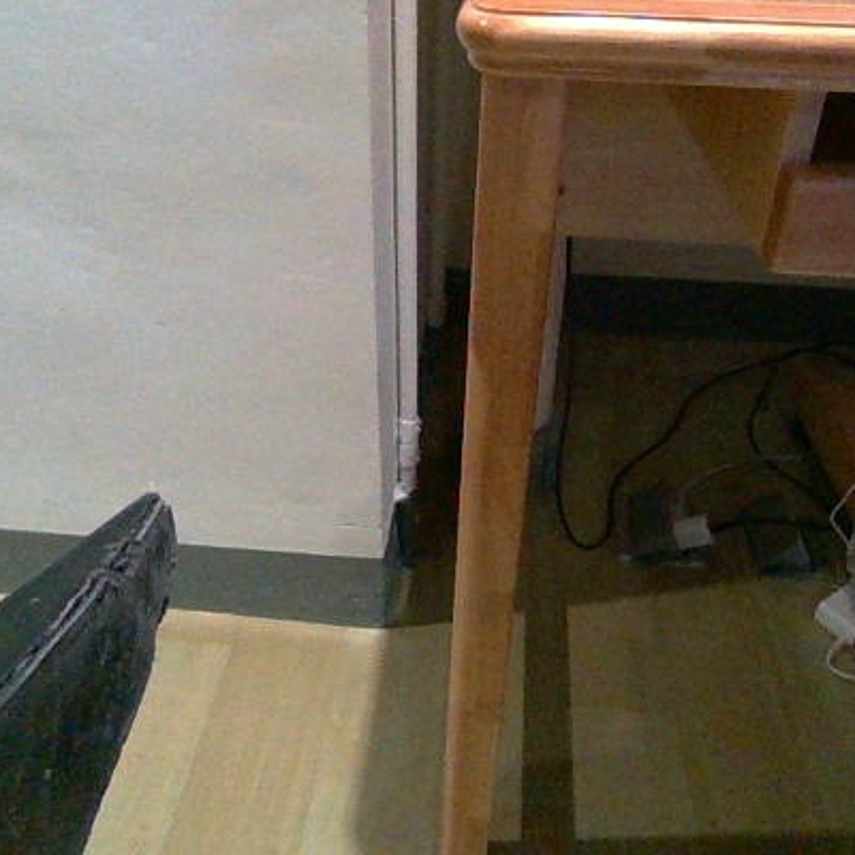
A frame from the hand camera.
The axial distance from the jaws to the desk leg at pixel [524, 112] is 296 mm.
With respect to the gripper tips, the lateral displacement of the desk leg at pixel [524, 112] is 31 mm to the right.
